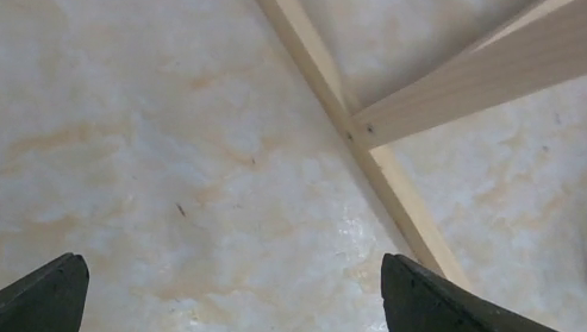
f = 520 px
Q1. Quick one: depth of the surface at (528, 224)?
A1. Depth: 39.4 centimeters.

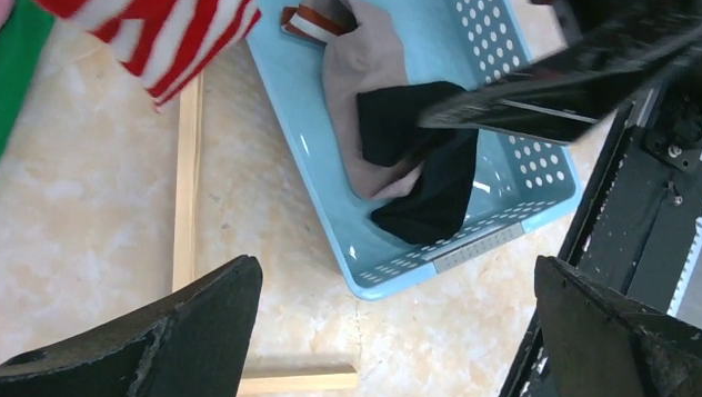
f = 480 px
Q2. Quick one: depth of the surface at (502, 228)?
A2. Depth: 36.8 centimeters.

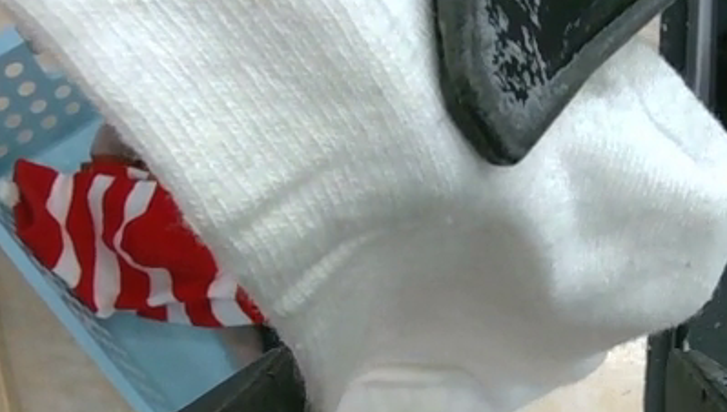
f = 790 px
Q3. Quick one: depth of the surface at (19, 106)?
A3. Depth: 44.5 centimeters.

